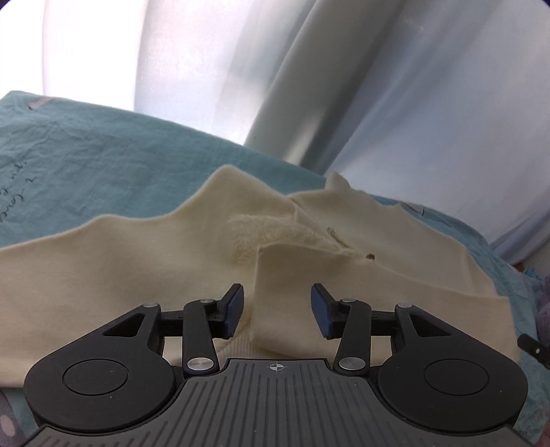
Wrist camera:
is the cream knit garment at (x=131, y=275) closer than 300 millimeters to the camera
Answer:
yes
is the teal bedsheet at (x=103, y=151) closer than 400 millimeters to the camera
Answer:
yes
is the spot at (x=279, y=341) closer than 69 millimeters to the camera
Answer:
no
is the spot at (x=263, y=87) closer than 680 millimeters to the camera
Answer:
yes
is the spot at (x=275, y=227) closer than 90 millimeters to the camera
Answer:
no
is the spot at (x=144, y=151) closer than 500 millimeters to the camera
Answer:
yes
